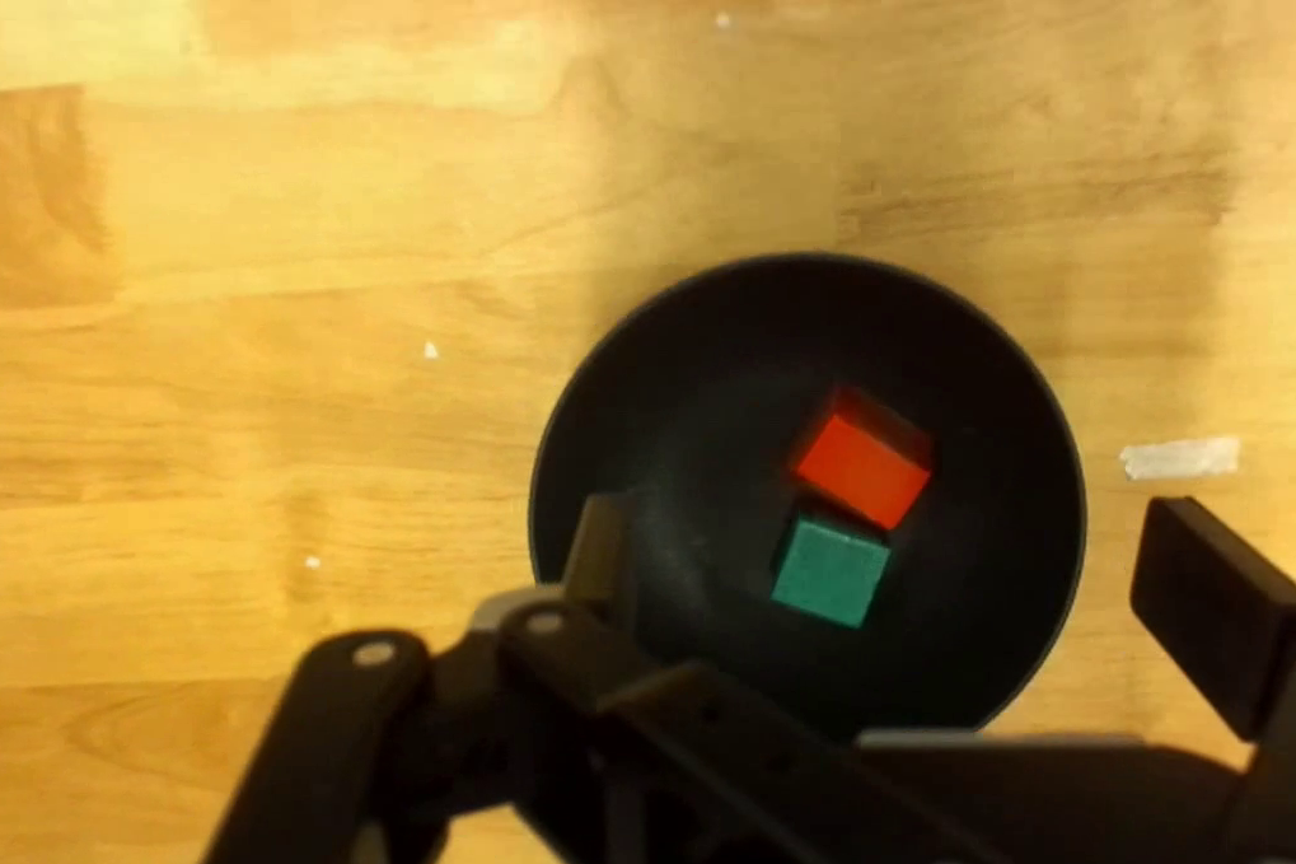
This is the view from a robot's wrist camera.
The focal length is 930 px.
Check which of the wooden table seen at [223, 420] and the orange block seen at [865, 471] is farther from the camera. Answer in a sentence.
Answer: In terms of distance to the camera, between the wooden table seen at [223, 420] and the orange block seen at [865, 471] the larger belongs to the wooden table.
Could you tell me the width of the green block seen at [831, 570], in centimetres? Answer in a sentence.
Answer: The width across the green block seen at [831, 570] works out to 3.5 cm.
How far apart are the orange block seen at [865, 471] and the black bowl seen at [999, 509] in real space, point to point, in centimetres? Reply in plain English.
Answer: Straight-line distance, the orange block seen at [865, 471] to the black bowl seen at [999, 509]: 5.2 cm.
